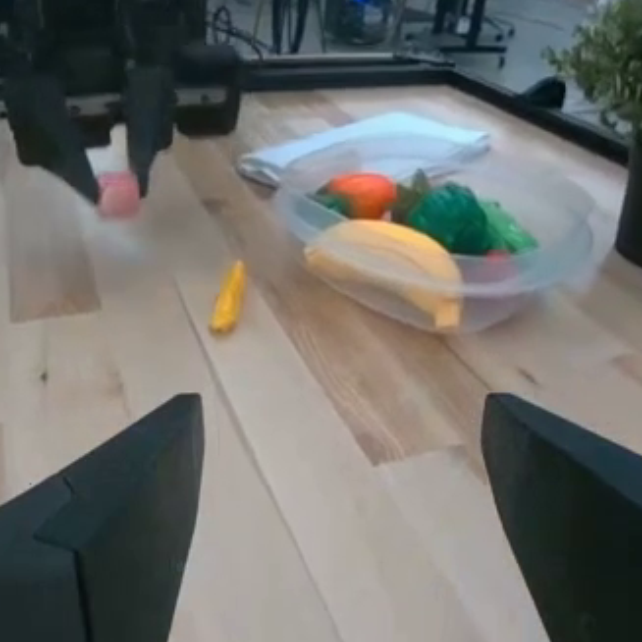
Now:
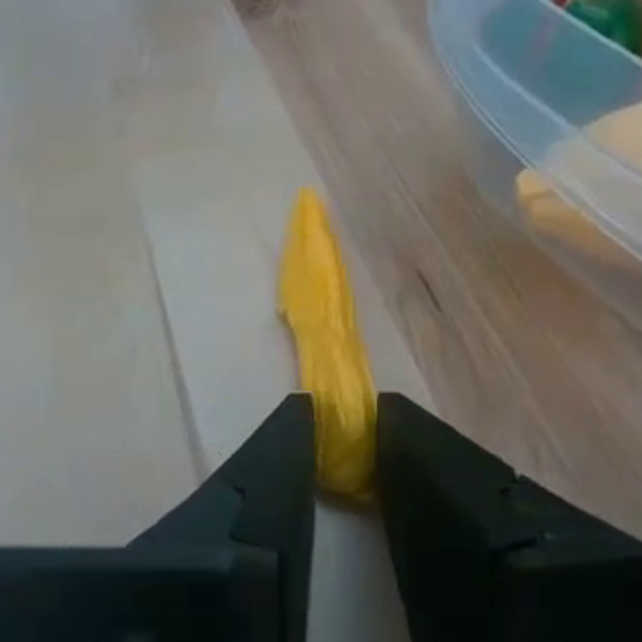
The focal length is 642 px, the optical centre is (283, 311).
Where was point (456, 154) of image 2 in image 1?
[293, 255]
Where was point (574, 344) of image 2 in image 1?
[327, 304]
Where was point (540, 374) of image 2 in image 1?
[313, 310]
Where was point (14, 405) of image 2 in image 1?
[128, 314]
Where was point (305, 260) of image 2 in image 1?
[232, 279]
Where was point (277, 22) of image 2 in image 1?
[223, 214]
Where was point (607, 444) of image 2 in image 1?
[332, 326]
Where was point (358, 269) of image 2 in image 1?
[251, 285]
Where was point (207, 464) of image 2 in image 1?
[197, 327]
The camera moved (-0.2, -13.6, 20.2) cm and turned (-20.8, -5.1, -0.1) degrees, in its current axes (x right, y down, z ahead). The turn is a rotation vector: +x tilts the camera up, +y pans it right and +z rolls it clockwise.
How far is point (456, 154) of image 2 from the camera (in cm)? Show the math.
Same point in image 1: (293, 255)
Lens distortion: small
Corrected for the turn = (293, 255) rotated by (20.8, 5.1, 0.1) degrees = (356, 0)
Shift in y = 0 - 154 = -154 px
Pixels from centre = 0 - 311 = -311 px
Depth = (focal length · move down - pixels from centre · move ahead) / shift = (642 · (-13.6) - (-311) · 20.2) / (-154) = (-8731.2 - (-6282.2)) / (-154) = -2449 / (-154) = 15.9 cm
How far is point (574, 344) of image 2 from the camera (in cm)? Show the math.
Same point in image 1: (327, 304)
Lens distortion: small
Corrected for the turn = (327, 304) rotated by (20.8, 5.1, 0.1) degrees = (391, 58)
Shift in y = 58 - 344 = -286 px
Pixels from centre = 58 - 311 = -253 px
Depth = (focal length · move down - pixels from centre · move ahead) / shift = (642 · (-13.6) - (-253) · 20.2) / (-286) = (-8731.2 - (-5110.6)) / (-286) = -3620.6 / (-286) = 12.7 cm
